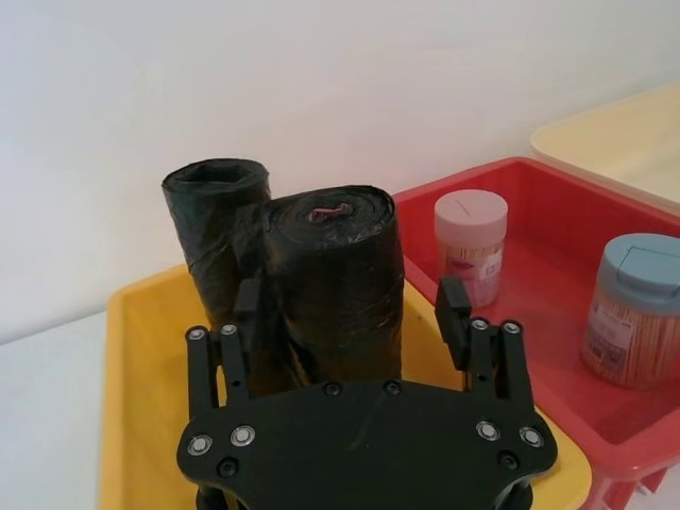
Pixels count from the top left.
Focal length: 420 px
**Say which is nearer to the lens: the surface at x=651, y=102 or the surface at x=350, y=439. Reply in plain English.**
Of the surface at x=651, y=102 and the surface at x=350, y=439, the camera is closer to the surface at x=350, y=439.

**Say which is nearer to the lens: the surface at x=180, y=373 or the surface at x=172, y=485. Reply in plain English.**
Of the surface at x=180, y=373 and the surface at x=172, y=485, the camera is closer to the surface at x=172, y=485.

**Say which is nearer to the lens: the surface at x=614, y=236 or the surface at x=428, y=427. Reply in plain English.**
Of the surface at x=614, y=236 and the surface at x=428, y=427, the camera is closer to the surface at x=428, y=427.

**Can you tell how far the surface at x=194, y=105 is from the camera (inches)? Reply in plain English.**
The camera depth at the surface at x=194, y=105 is 13.3 inches.

